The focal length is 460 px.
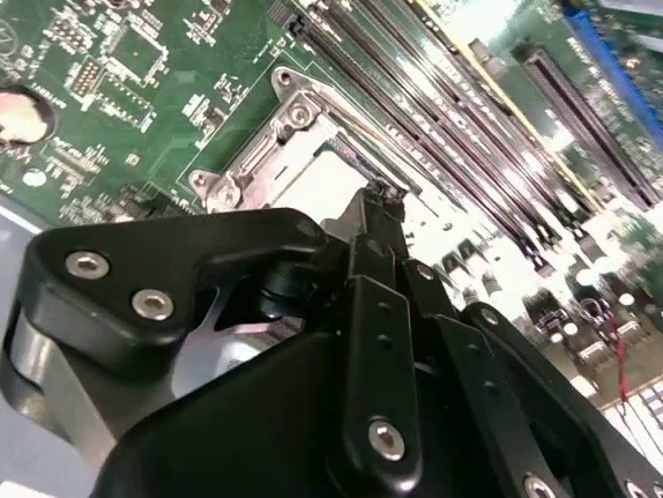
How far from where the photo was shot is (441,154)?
0.183m

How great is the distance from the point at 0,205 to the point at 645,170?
273 millimetres

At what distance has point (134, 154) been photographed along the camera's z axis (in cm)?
18.7

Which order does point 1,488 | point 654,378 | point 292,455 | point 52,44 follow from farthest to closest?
1. point 654,378
2. point 52,44
3. point 1,488
4. point 292,455

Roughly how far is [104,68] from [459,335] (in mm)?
158

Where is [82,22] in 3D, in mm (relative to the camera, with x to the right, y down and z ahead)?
(-88, -80, 160)

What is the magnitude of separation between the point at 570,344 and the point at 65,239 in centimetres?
23.5

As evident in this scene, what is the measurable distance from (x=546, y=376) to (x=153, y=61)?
164 millimetres

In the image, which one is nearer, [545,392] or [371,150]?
[545,392]

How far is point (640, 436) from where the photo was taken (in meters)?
0.202

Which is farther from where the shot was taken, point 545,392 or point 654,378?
point 654,378

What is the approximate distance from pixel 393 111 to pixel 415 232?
0.181 ft

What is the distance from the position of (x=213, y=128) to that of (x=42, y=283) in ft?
0.409

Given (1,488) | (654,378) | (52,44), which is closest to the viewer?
(1,488)

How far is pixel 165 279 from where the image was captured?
0.258 ft

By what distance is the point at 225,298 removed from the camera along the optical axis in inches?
3.92

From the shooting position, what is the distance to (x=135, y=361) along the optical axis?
0.070 m

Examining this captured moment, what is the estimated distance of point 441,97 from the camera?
17.1cm

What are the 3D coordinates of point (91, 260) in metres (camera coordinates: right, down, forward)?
(-0.039, 0.002, 0.075)

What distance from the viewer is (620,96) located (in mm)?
172

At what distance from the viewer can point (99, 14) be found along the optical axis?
0.520 feet

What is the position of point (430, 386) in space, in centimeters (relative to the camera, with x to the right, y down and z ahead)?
(1.9, 2.6, 8.8)

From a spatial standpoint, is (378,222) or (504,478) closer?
(504,478)
